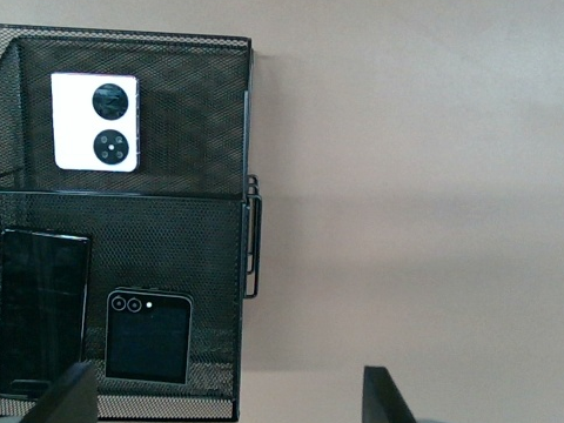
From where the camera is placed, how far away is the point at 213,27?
473 mm

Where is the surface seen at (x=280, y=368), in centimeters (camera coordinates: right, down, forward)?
(-0.3, 19.3, 55.9)

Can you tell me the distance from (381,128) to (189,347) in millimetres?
306

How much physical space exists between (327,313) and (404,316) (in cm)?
9.6

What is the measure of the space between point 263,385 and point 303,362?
5.8 cm

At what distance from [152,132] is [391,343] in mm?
379

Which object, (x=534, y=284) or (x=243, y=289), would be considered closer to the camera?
(x=243, y=289)

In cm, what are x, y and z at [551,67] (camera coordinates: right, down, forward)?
(29.7, -15.9, 51.0)

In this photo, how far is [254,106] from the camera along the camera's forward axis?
0.493 meters

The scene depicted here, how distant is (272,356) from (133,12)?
0.419m

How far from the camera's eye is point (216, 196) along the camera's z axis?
366 millimetres

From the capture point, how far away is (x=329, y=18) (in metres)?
0.480

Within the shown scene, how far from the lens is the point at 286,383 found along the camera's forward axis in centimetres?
56.4

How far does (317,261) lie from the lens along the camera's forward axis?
535 millimetres

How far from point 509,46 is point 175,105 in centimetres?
36.8

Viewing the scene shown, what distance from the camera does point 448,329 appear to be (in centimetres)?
56.7

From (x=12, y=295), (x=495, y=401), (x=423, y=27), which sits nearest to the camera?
(x=12, y=295)

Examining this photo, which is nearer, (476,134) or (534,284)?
(476,134)

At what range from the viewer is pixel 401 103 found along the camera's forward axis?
0.505 metres

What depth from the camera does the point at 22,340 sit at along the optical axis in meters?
0.386

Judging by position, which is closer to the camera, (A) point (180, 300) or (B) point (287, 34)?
(A) point (180, 300)

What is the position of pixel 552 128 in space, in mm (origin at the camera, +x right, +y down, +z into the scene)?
(307, -94, 525)

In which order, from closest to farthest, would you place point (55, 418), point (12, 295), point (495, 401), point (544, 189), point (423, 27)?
point (55, 418)
point (12, 295)
point (423, 27)
point (544, 189)
point (495, 401)
